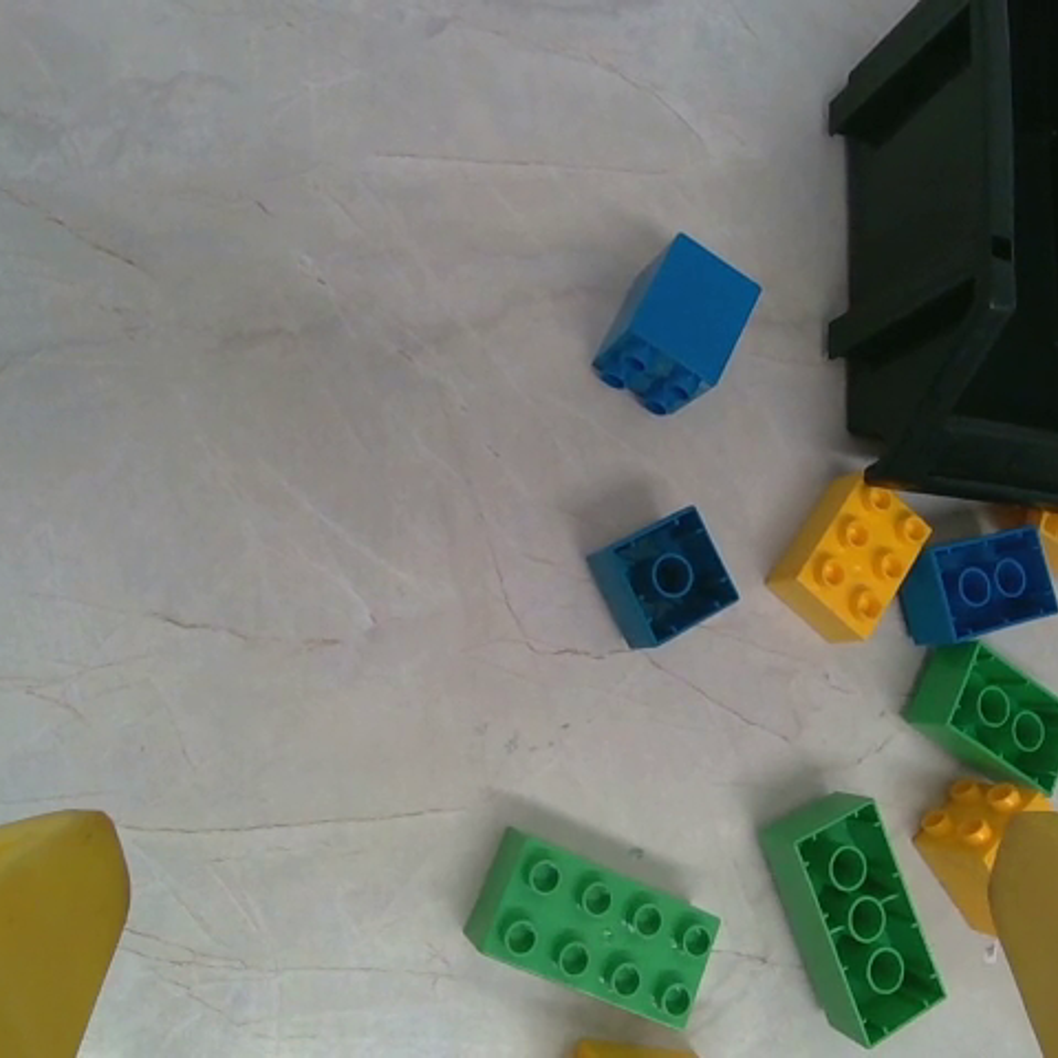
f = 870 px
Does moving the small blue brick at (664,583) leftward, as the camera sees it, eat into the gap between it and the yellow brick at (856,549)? no
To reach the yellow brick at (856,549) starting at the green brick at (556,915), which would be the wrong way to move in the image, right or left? left
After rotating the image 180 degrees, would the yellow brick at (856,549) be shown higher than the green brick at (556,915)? no
